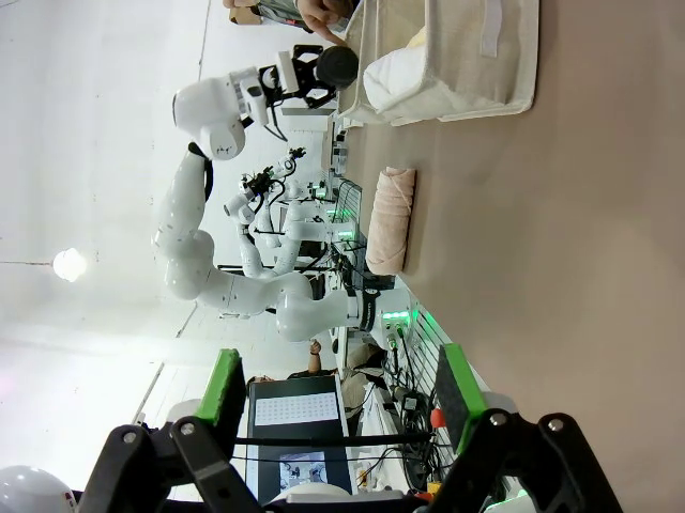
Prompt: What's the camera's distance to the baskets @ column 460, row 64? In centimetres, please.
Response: 33.6 centimetres

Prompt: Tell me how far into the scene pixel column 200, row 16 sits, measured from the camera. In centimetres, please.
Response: 408.4 centimetres

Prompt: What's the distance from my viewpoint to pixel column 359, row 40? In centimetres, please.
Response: 74.2 centimetres

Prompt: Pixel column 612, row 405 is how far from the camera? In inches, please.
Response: 9.3 inches

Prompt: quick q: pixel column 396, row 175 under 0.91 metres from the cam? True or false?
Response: True

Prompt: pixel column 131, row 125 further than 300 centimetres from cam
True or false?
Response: True

